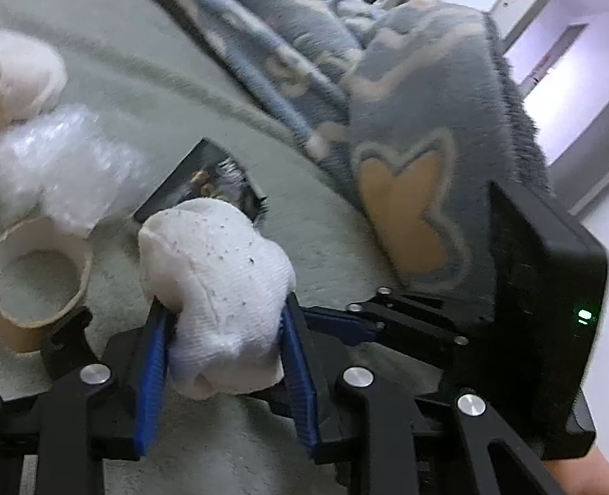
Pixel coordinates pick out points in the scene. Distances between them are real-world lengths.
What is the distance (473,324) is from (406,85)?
18.4 cm

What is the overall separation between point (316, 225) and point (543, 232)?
0.594 ft

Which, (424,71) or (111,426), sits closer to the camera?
(111,426)

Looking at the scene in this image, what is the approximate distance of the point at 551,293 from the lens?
0.329 ft

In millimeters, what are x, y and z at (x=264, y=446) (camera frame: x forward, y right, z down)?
(157, -14, 89)

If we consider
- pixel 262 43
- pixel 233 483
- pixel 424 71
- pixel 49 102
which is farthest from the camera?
pixel 262 43

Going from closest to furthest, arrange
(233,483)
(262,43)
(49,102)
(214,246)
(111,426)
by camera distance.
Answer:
(111,426)
(214,246)
(233,483)
(49,102)
(262,43)

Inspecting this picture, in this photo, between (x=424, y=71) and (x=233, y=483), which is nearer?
(x=233, y=483)

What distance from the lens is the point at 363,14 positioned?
0.45 metres

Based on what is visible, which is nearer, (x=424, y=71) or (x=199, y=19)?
(x=424, y=71)

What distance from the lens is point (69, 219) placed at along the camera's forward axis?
121mm

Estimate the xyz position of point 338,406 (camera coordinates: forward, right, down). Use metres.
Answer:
(0.077, 0.008, 0.033)

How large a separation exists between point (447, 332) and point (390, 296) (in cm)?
4.4

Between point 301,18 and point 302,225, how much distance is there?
22.9 centimetres

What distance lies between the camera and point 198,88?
0.28 meters

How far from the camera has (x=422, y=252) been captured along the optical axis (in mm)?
265

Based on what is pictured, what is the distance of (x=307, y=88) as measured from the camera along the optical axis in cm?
33.6

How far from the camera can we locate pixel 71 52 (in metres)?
0.22

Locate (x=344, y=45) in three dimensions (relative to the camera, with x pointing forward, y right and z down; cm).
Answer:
(34.2, 4.7, -19.3)

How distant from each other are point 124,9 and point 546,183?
0.40 meters

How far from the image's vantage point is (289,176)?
11.50 inches

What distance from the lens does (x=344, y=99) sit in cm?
32.6

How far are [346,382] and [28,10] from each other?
0.35 meters
